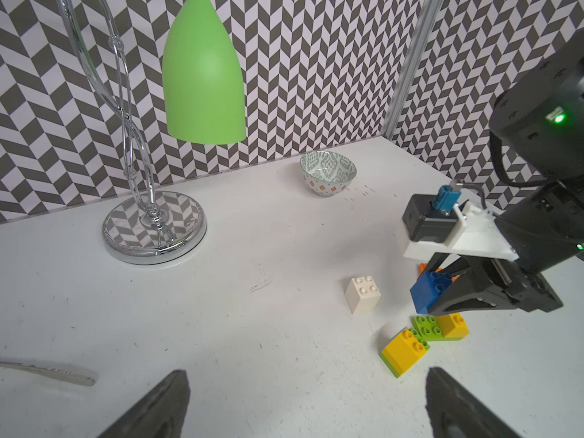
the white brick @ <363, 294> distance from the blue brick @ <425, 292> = 7 cm
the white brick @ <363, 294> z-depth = 31 cm
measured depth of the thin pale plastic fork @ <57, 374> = 23 cm
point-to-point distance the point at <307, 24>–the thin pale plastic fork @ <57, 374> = 61 cm
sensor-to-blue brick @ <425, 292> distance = 28 cm
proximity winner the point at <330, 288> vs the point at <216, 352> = the point at <216, 352>
